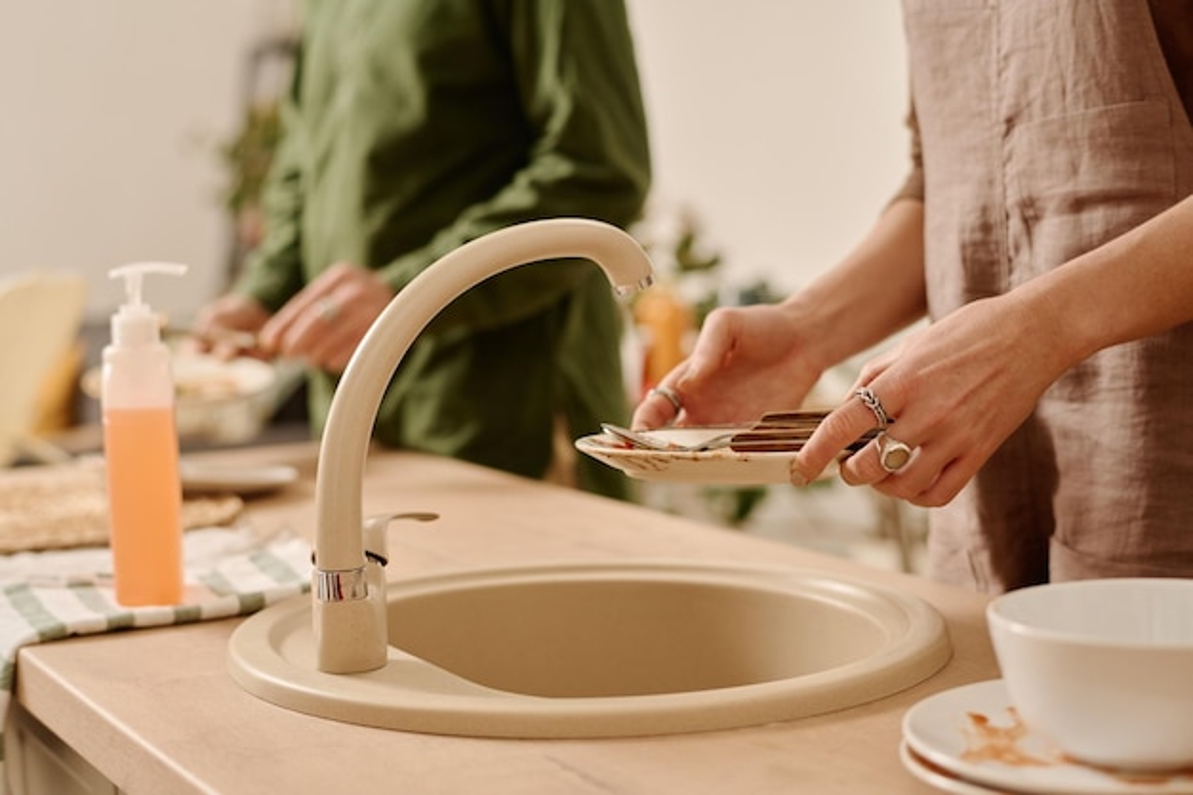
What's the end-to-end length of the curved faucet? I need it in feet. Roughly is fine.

1

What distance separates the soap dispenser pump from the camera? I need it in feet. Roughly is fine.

6

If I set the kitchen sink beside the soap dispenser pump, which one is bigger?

kitchen sink

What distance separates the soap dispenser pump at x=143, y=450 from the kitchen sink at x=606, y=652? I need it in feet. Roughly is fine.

1

